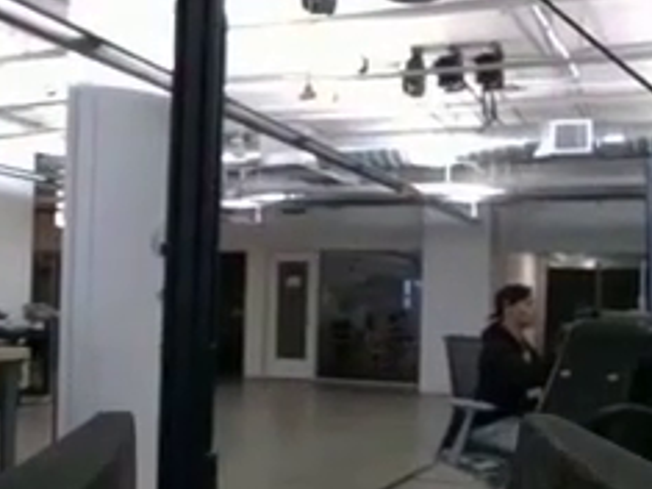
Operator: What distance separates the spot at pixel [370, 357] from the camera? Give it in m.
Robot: 5.72 meters.
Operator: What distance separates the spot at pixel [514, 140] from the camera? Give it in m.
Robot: 5.86 meters.
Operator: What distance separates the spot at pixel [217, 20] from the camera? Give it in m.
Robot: 0.74 meters.
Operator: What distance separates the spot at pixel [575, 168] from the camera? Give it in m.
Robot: 5.87 meters.
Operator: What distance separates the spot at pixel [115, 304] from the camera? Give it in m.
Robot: 4.45 meters.
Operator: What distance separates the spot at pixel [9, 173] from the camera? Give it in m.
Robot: 5.92 meters.
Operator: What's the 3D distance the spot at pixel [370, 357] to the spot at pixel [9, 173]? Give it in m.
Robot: 2.69 meters.
